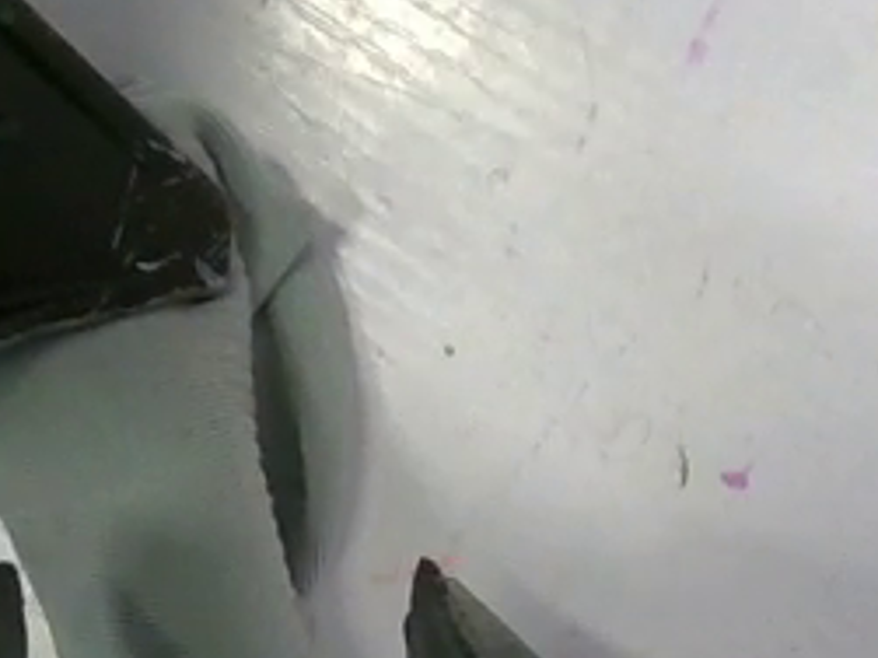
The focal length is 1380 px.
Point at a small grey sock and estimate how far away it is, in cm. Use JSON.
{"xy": [166, 453], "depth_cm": 16.7}
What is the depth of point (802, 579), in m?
0.177
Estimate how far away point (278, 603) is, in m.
0.174
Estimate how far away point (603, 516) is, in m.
0.182
